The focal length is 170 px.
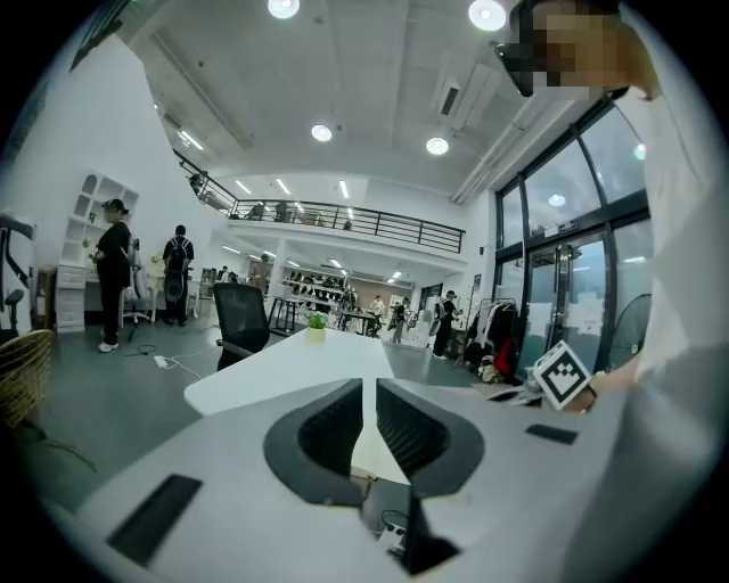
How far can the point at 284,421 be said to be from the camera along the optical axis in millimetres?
58

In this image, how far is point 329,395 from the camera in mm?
79

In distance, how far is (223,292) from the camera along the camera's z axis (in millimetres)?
852

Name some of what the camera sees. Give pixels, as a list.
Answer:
- small pot (317, 331)

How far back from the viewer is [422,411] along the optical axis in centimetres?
6.7

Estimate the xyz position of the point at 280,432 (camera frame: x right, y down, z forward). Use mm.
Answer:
(-35, 55, 53)

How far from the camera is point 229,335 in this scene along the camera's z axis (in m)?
0.83

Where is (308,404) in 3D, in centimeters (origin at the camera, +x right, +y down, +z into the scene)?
(-2.9, 5.2, 7.0)

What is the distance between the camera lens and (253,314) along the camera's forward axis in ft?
3.45

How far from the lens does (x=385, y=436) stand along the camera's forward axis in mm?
87

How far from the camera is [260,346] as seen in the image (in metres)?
1.09
